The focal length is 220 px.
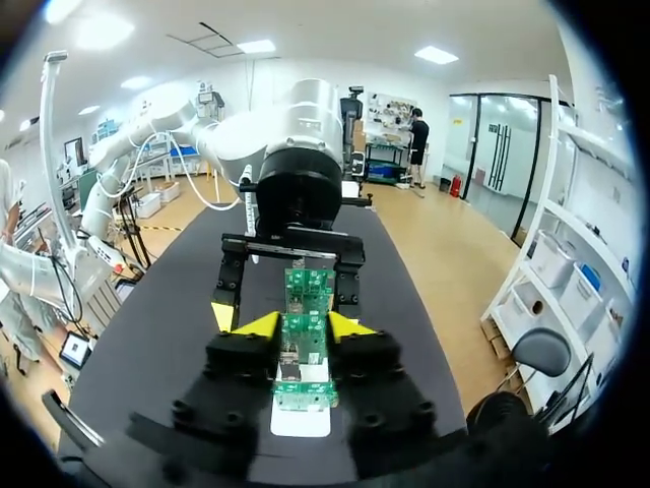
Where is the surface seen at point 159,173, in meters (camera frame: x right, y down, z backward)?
(-3.394, -1.433, -3.746)

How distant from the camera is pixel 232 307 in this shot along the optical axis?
6.46 inches

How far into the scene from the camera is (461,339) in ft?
3.434

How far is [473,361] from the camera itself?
0.880 meters

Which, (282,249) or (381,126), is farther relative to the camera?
(381,126)

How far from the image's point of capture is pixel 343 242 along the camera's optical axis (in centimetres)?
19.4

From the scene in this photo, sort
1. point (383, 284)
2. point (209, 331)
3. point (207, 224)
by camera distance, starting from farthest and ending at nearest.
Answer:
1. point (207, 224)
2. point (383, 284)
3. point (209, 331)

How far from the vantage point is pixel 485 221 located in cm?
264.6

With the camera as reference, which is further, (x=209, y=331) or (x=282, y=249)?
(x=209, y=331)

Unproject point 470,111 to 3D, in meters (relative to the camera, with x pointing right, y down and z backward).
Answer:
(3.083, -2.459, -2.762)

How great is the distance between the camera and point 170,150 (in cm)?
350.5

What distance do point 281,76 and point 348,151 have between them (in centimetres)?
233.4

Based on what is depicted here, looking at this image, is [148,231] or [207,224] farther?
[148,231]

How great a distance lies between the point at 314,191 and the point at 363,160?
3.525 meters

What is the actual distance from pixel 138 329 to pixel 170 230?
2.258 m

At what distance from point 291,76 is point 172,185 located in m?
2.864

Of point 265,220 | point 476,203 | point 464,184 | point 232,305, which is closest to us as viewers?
point 232,305

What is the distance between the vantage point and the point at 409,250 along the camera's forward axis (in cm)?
192.3

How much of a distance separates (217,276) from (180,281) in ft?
0.324

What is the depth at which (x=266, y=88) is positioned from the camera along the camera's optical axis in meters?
3.232

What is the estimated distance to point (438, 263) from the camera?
174.9 cm

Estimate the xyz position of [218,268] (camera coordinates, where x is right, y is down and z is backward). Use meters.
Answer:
(-0.230, 0.077, -0.489)

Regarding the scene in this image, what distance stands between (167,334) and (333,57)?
4.391 metres
